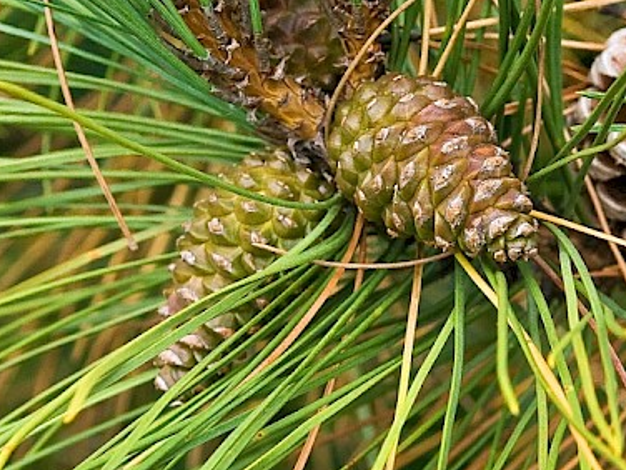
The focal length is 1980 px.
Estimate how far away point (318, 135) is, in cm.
45.1
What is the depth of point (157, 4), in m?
0.433
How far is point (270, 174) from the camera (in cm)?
45.2
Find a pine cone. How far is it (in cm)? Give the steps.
Position in the image: (235, 247)
Endpoints: (157, 385), (292, 159)
Span in pixels = sqrt((292 - 157)^2 + (385 - 159)^2) = 263 px
Physical span: about 5.9 cm
Distance = focal length * physical span / span in pixels = 1980 * 5.9 / 263 = 44.4 cm
